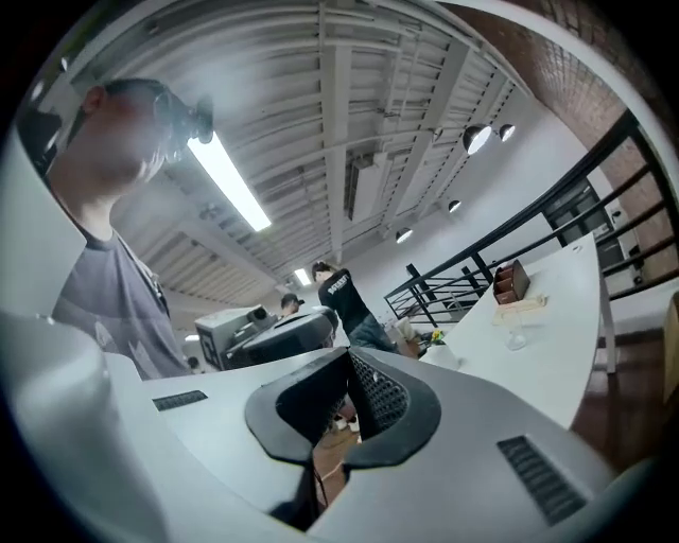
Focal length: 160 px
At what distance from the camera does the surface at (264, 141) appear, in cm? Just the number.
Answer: 132.3
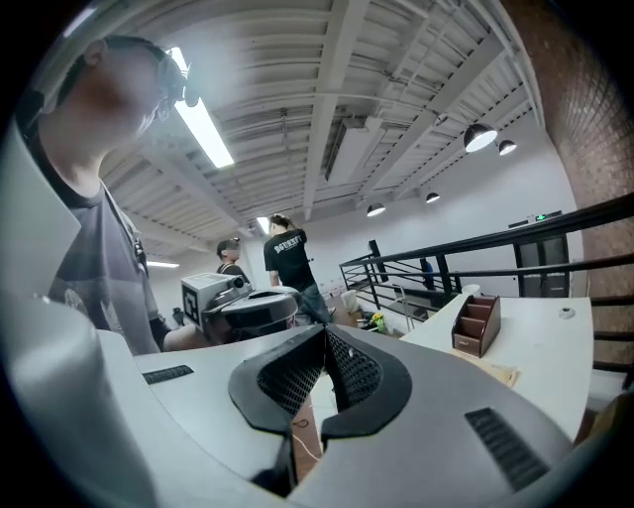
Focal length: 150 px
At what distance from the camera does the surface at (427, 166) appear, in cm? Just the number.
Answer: 354.2
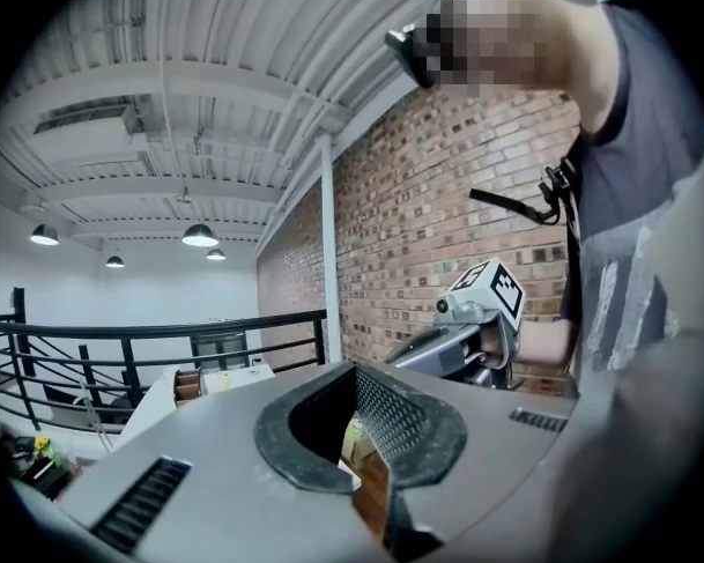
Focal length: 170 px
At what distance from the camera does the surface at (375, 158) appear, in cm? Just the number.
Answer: 103.7
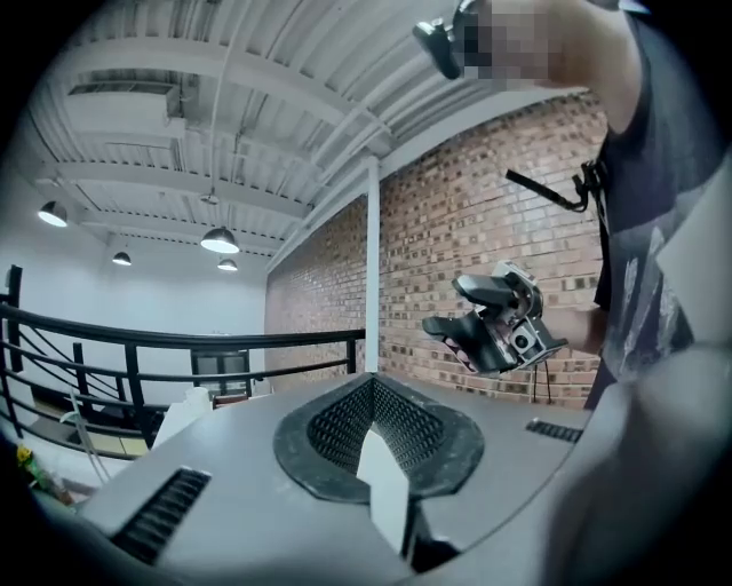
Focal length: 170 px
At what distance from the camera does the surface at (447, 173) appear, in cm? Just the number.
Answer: 97.0
